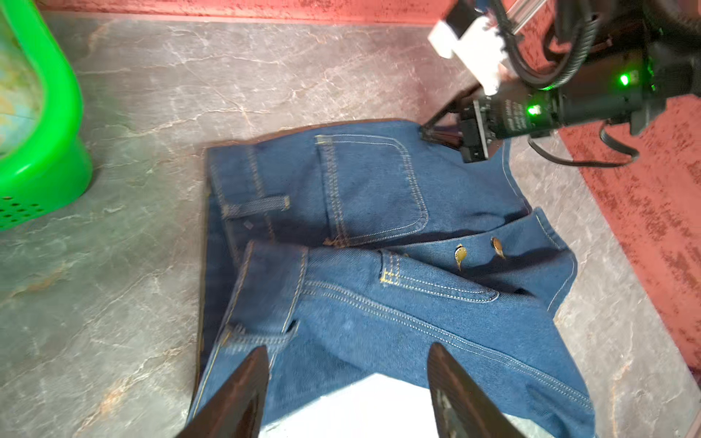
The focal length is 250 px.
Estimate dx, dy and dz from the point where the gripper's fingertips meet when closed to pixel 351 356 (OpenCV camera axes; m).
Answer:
(0.004, 0.060, 0.117)

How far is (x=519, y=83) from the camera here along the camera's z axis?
0.241m

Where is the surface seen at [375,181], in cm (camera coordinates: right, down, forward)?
(3.5, -4.1, 30.5)

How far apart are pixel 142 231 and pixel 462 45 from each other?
0.348m

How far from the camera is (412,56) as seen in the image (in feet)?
1.340

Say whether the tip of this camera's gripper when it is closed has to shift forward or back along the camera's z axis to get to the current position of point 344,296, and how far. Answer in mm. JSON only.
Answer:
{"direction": "forward", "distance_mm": 99}

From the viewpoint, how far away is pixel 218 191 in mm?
243

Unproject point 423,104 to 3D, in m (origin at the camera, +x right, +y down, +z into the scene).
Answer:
(0.118, -0.165, 0.385)

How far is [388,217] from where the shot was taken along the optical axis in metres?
0.293

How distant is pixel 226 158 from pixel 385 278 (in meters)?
0.194

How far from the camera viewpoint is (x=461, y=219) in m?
0.324

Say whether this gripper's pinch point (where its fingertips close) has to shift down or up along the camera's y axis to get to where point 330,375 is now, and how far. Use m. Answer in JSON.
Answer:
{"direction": "down", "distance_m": 0.083}

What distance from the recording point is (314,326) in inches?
7.61

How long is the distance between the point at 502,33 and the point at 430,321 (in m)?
0.255

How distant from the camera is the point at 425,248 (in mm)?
274

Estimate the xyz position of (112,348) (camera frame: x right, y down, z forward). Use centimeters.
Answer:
(-18.5, 9.6, 19.3)

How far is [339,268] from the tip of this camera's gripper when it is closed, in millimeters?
97

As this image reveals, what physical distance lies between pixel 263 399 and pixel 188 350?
0.534ft

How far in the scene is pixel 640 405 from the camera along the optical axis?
0.348 metres

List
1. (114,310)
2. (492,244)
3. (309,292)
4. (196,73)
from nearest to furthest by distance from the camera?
(309,292) → (114,310) → (196,73) → (492,244)

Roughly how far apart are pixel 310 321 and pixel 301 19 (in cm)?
39.5

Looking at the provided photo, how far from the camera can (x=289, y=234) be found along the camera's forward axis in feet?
0.822

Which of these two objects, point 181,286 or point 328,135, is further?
point 328,135

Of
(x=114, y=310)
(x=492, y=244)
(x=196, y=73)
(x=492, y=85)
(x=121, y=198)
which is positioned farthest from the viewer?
(x=492, y=244)

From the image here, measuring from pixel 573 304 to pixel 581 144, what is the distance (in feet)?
1.098

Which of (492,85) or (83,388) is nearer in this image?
(83,388)

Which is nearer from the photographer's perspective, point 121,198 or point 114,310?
point 114,310
